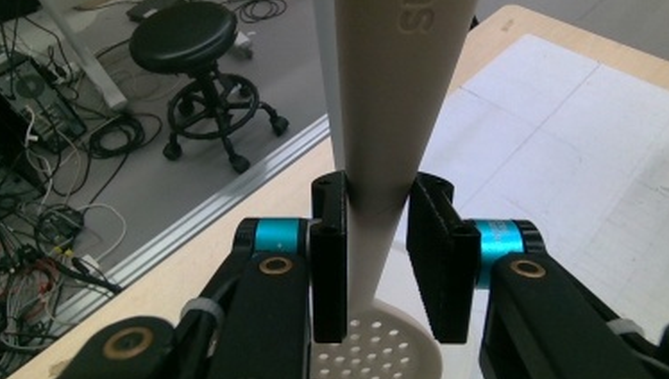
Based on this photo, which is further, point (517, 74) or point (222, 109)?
point (222, 109)

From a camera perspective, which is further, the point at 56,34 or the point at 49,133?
the point at 56,34

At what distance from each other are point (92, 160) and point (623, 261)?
1.679 metres

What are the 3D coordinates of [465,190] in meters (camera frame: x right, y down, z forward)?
(0.165, 0.001, 0.484)

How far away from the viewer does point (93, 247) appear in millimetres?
1288

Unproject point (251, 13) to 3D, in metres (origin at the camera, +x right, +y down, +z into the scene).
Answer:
(-0.428, -0.908, 1.995)

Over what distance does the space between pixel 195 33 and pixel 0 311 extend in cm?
100.2

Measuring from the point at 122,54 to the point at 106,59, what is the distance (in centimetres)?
7.8

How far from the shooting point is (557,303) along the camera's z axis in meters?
0.060

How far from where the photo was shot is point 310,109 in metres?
1.558

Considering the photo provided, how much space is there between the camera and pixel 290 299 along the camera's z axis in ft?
0.202

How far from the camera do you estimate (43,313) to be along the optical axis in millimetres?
1155

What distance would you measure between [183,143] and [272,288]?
159.0 cm

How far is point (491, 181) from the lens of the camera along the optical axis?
0.490m

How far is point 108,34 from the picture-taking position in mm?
2046

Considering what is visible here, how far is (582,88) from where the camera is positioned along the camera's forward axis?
1.891ft

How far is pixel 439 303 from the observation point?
8.4 cm

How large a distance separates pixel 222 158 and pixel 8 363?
856mm

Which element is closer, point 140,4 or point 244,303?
point 244,303

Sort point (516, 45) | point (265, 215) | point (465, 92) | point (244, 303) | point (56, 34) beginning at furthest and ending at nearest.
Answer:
point (56, 34) > point (516, 45) > point (465, 92) > point (265, 215) > point (244, 303)

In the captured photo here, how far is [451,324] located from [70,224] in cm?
153.2

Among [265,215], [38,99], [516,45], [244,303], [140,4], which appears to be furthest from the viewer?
[140,4]

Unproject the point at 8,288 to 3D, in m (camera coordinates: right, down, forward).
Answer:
(-0.992, 0.302, 1.194)
